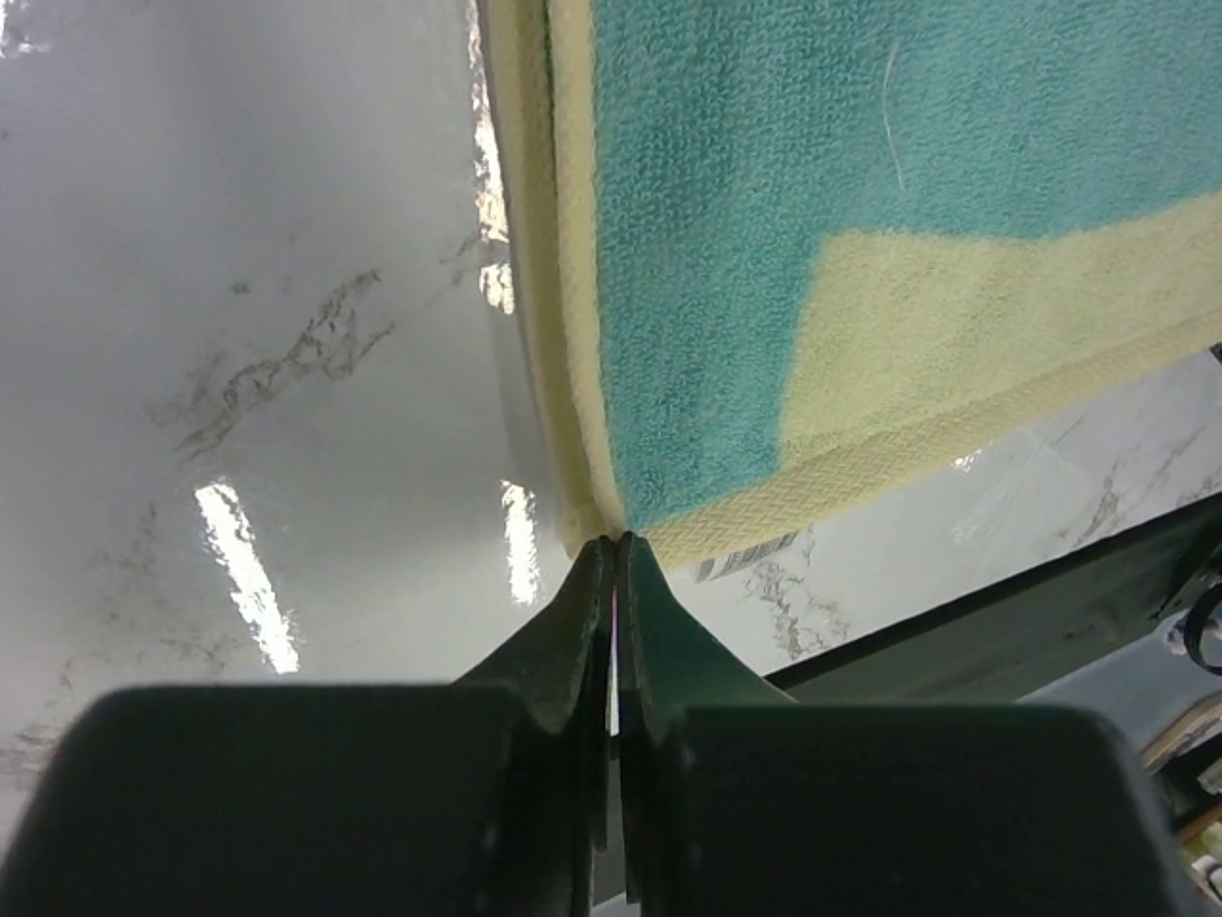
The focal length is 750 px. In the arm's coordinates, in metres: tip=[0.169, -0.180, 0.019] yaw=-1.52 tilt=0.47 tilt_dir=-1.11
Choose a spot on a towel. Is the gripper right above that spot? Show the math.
Towel: at (833, 239)
Going straight down, the gripper lands at: (600, 533)
Error right in the picture ≈ 0.046 m
Error up in the picture ≈ 0.055 m
Picture right, in the arm's axes = (cos(yaw), sin(yaw)) = (cos(-1.52), sin(-1.52)) = (0.051, -0.999)
Picture up, in the arm's axes = (-sin(yaw), cos(yaw)) = (0.999, 0.051)
Move = error right * picture right + error up * picture up = 0.046 * (0.051, -0.999) + 0.055 * (0.999, 0.051) = (0.057, -0.043) m
Target = tip + move = (0.169, -0.180) + (0.057, -0.043) = (0.226, -0.223) m
Distance to move = sqrt(0.057^2 + (-0.043)^2) = 0.071 m
Lined up (within 0.02 m)? 0.071 >= 0.02, so no
